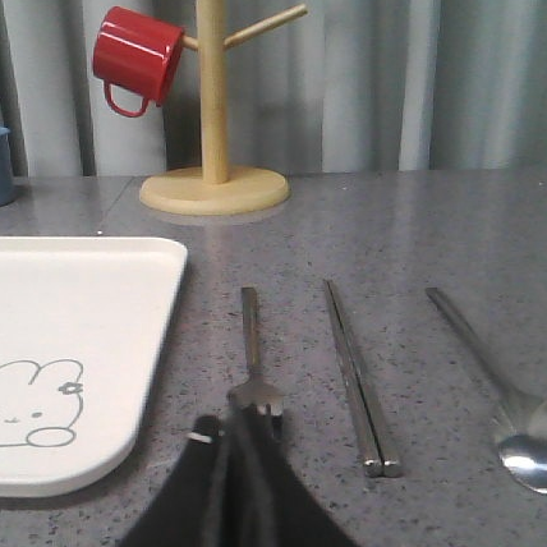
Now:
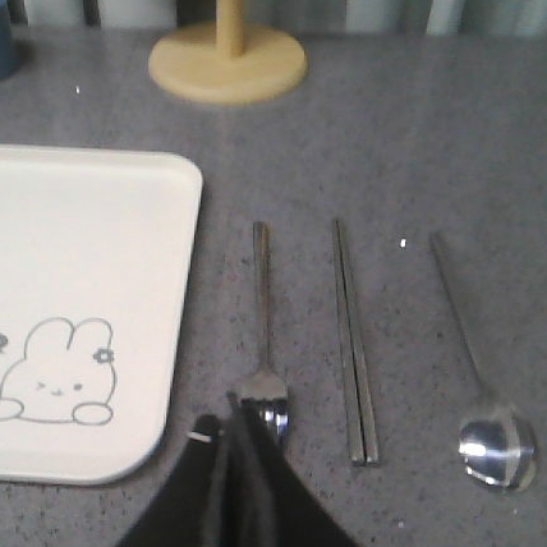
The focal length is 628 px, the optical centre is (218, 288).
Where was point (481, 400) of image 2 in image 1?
[512, 414]
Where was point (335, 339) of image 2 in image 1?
[335, 368]
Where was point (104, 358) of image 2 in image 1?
[71, 390]
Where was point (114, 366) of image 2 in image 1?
[82, 396]
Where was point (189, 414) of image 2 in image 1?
[167, 435]
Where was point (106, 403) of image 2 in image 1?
[68, 427]
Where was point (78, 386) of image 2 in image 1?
[37, 414]
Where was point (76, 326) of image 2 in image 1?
[42, 366]
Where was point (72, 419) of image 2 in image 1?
[25, 443]
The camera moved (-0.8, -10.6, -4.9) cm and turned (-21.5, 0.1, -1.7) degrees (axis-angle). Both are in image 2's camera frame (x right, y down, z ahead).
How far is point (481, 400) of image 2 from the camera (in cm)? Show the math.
In image 1: (512, 414)
Lens distortion: small
With the camera's turn undone = (512, 414) rotated by (21.5, -0.1, 1.7) degrees = (508, 184)
Shift in y = 184 - 400 = -216 px
Pixels from centre = 184 - 288 = -104 px
Depth = (focal length * move down - pixels from centre * move ahead) / shift = (628 * (-10.6) - (-104) * (-4.9)) / (-216) = (-6656.8 - 509.6) / (-216) = -7166.4 / (-216) = 33.2 cm
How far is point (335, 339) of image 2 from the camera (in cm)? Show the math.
In image 1: (335, 368)
Lens distortion: small
With the camera's turn undone = (335, 368) rotated by (21.5, -0.1, 1.7) degrees = (338, 132)
Shift in y = 132 - 339 = -207 px
Pixels from centre = 132 - 288 = -156 px
Depth = (focal length * move down - pixels from centre * move ahead) / shift = (628 * (-10.6) - (-156) * (-4.9)) / (-207) = (-6656.8 - 764.4) / (-207) = -7421.2 / (-207) = 35.9 cm
